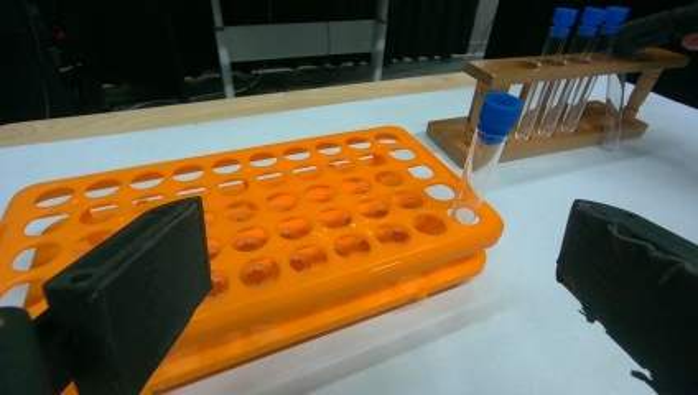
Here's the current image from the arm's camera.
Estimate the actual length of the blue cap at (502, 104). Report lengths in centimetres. 2.2 centimeters
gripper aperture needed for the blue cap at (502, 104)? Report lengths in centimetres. 1.4 centimeters
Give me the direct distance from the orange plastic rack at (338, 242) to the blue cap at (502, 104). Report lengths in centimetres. 9.8 centimeters
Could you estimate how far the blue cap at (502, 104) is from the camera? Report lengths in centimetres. 15.2 centimeters
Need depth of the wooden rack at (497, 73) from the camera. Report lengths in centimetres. 27.4 centimeters
